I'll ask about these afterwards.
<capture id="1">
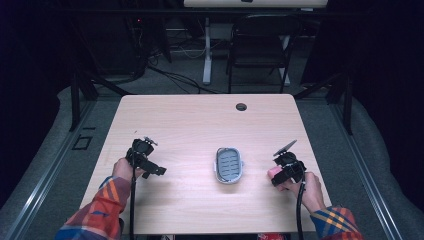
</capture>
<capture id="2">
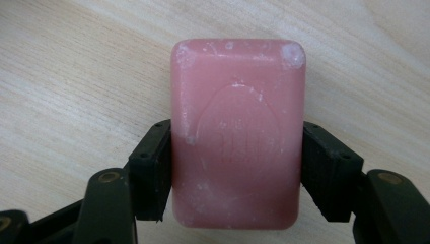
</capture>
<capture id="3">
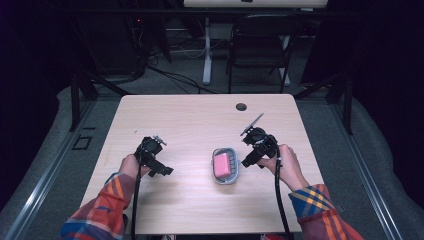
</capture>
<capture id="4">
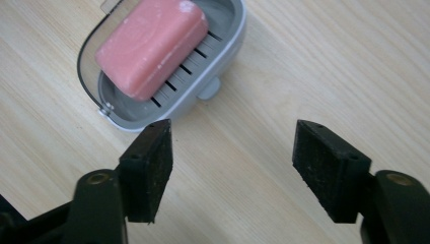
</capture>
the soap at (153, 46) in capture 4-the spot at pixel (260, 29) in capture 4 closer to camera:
The soap at (153, 46) in capture 4.
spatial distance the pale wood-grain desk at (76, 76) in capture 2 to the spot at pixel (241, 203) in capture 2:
0.102 metres.
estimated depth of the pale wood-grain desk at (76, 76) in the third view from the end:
0.113 metres.
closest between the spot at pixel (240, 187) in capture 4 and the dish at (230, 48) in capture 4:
The dish at (230, 48) in capture 4.
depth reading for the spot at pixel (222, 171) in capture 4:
0.207 metres.
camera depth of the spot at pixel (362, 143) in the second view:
0.115 metres.
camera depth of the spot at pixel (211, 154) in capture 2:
0.083 metres.
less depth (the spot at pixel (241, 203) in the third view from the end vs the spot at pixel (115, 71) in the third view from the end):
The spot at pixel (241, 203) in the third view from the end.
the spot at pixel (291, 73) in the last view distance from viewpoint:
0.206 metres.
